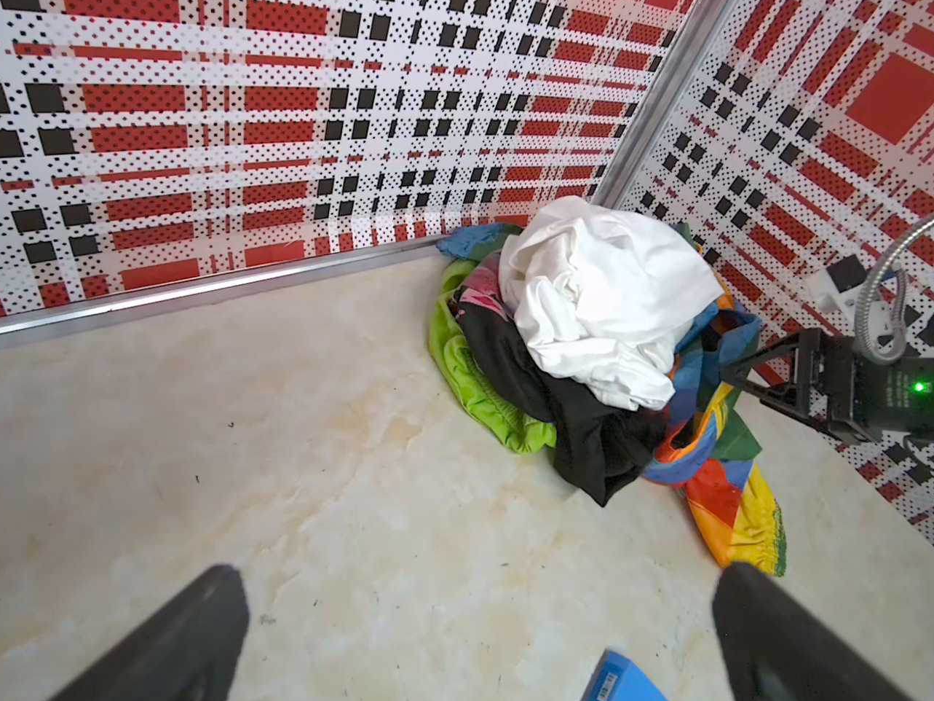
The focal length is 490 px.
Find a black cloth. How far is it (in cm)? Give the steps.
Location: (608, 440)
Edges: (453, 298), (640, 472)
Apparent size = sqrt((640 - 453)^2 + (472 - 298)^2) = 255 px
Actual size: about 22.6 cm
Depth = focal length * actual size / apparent size = 490 * 22.6 / 255 = 43.4 cm
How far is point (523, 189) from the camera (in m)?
0.750
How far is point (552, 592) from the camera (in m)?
0.402
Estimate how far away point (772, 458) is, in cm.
59.3
